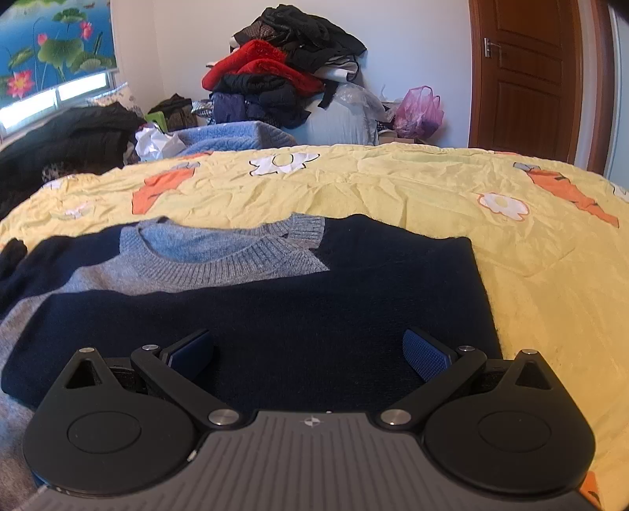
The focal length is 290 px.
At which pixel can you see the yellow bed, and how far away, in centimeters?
(393, 185), 29.1 centimeters

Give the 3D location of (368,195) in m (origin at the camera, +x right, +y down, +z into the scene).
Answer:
(0.057, -0.066, 0.280)

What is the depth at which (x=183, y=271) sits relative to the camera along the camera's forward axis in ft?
0.680

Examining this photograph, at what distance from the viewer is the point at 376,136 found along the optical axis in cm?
155.0

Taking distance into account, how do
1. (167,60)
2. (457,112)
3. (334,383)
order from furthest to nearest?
(167,60) → (457,112) → (334,383)

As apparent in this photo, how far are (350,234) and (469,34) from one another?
2.088 m

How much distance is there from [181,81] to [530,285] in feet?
9.471

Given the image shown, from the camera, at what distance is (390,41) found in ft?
4.925

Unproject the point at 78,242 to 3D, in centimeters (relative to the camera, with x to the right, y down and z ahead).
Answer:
(-27.0, -2.4, 26.1)

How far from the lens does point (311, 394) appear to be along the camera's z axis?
122 millimetres

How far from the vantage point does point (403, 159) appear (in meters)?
0.370

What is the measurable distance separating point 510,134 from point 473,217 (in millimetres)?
1984

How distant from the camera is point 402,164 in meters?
0.352

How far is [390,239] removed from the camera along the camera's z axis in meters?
0.209

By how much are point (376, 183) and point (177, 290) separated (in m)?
0.225

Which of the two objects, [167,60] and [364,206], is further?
[167,60]

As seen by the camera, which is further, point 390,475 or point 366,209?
point 366,209

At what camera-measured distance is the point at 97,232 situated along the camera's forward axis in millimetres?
275
